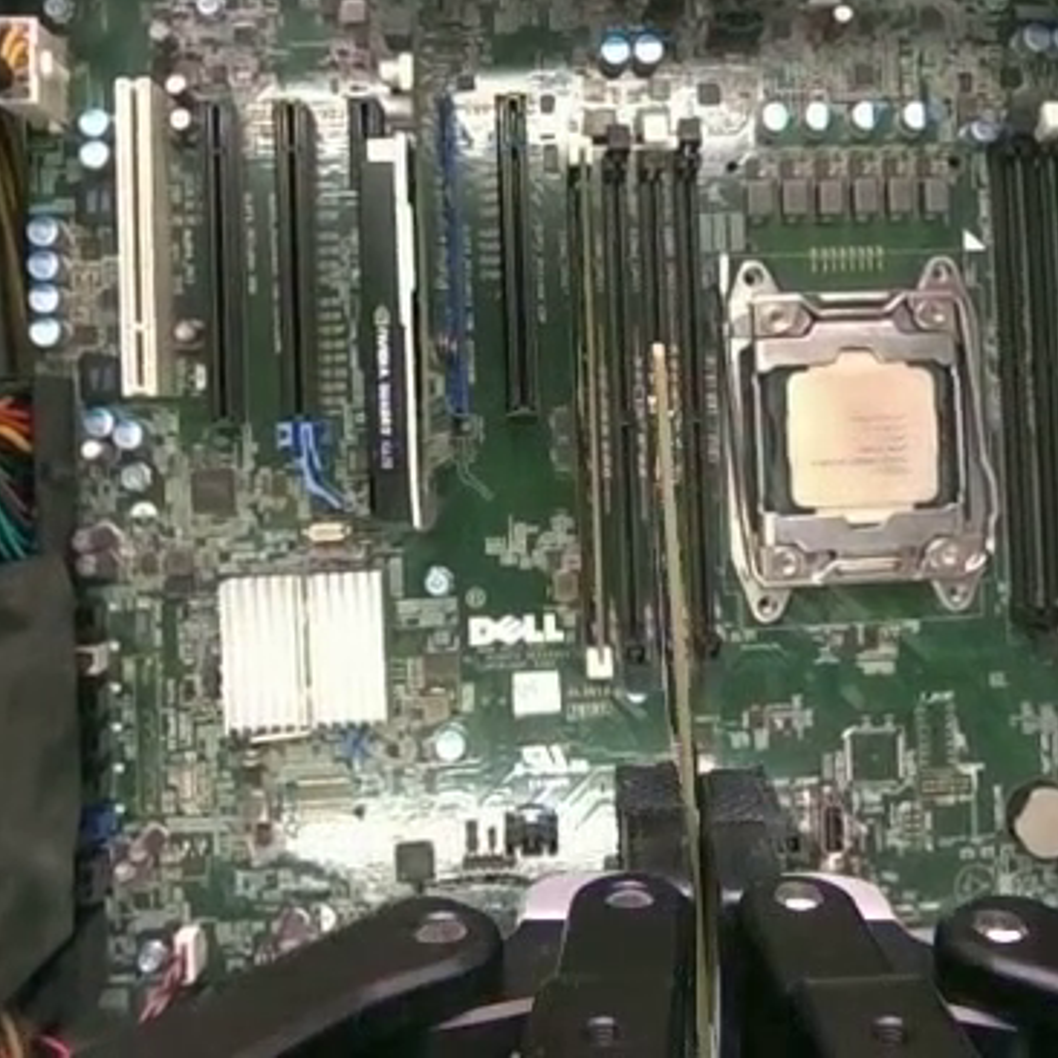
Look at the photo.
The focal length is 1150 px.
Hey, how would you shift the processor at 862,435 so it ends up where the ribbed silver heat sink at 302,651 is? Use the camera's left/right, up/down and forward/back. left by 15.5 centimetres / down by 5.8 centimetres / back by 1.6 centimetres
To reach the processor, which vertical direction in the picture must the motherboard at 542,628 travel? up
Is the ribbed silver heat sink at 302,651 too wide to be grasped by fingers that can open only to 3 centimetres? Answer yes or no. yes
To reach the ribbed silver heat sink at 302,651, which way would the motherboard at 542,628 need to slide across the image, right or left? left
